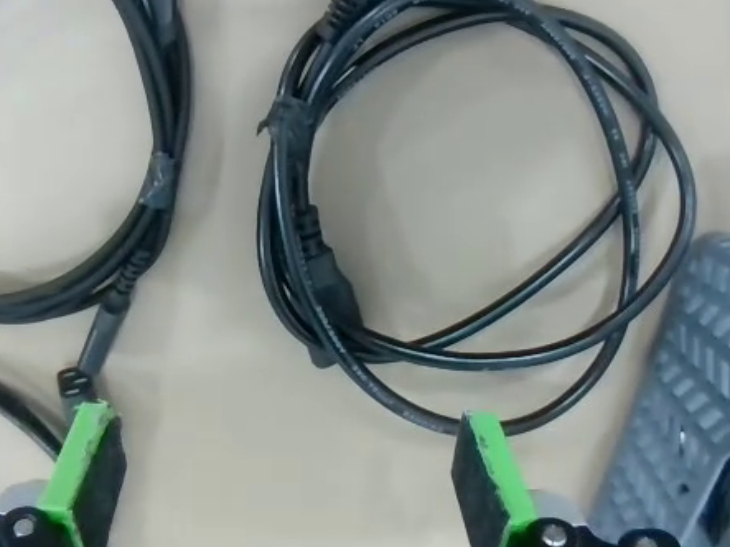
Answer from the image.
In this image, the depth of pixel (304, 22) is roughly 198 millimeters.
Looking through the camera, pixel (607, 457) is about 264 millimeters away.
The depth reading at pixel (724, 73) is 206 millimeters.
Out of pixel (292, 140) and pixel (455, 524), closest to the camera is pixel (292, 140).
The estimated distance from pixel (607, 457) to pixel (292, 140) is 205 millimeters.
